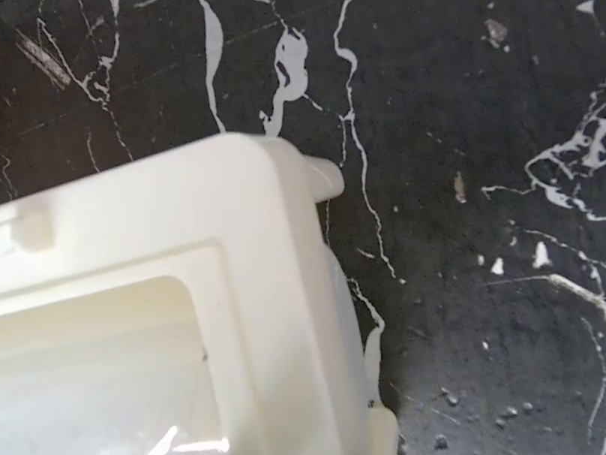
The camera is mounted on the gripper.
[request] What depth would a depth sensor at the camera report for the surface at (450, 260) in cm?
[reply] About 15.0cm.
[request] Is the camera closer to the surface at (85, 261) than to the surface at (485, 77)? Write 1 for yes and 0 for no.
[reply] 1
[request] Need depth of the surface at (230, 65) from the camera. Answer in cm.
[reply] About 16.3cm.
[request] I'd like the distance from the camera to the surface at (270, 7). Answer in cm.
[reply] About 15.7cm.
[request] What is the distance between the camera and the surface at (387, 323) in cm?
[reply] About 15.7cm.
